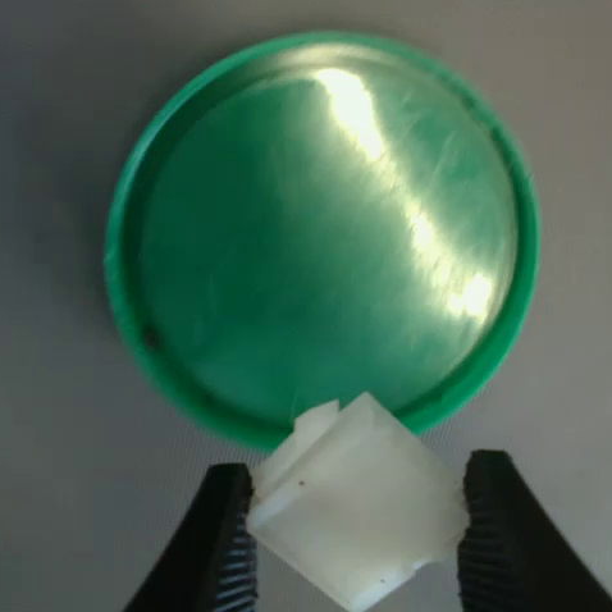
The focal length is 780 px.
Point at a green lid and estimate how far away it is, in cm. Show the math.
Position in the image: (319, 227)
Edges: (106, 264), (537, 212)
Apparent size = sqrt((537 - 106)**2 + (264 - 212)**2) = 434 px
Physical size ~ 8.8 cm
Distance from the camera = focal length * physical size / apparent size = 780 * 8.8 / 434 = 15.8 cm
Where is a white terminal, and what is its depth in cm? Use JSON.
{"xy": [357, 503], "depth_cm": 11.6}
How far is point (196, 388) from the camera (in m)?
0.17
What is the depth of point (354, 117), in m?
0.15
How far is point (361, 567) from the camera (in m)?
0.12
